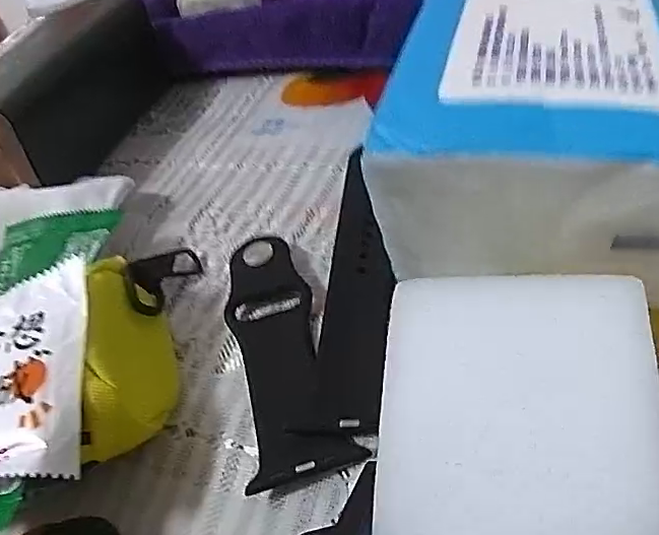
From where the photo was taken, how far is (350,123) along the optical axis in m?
0.265

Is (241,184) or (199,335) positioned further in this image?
(241,184)

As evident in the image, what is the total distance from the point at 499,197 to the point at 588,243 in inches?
1.05

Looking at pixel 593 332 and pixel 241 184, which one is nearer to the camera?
pixel 593 332

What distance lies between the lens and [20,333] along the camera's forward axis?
0.529 ft

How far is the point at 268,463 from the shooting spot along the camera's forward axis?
154 mm

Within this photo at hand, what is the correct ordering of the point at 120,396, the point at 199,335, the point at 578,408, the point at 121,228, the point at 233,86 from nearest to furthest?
the point at 578,408
the point at 120,396
the point at 199,335
the point at 121,228
the point at 233,86

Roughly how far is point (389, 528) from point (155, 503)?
8.6 centimetres

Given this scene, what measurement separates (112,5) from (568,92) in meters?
0.247

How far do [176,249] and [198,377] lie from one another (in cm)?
6.4

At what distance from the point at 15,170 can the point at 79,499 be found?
0.145 meters

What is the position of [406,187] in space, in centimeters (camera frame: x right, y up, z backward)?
(1.8, 1.9, -15.1)

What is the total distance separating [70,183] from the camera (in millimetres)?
275

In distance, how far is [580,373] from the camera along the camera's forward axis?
104 mm

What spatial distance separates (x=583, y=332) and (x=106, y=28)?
271 mm

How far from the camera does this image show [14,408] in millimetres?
143

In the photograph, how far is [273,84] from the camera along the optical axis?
0.307 meters

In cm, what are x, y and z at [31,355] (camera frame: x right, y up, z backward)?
(-8.2, -2.1, -15.4)

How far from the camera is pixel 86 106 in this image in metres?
0.278

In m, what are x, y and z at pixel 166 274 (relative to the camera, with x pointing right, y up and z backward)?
(-0.058, -0.002, -0.214)

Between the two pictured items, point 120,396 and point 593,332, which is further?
point 120,396

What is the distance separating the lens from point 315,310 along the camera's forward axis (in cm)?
19.1

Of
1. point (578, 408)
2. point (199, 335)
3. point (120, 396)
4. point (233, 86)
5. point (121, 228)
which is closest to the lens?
point (578, 408)
